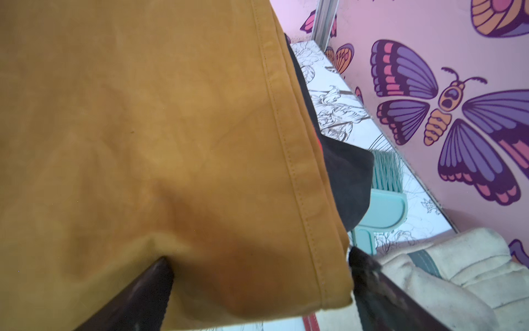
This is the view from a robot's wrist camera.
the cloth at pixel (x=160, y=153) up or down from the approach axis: Up.
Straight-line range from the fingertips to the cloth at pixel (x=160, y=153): 0.079 m.
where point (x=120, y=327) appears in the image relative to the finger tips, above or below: Below.
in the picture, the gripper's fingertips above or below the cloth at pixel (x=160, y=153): Below.
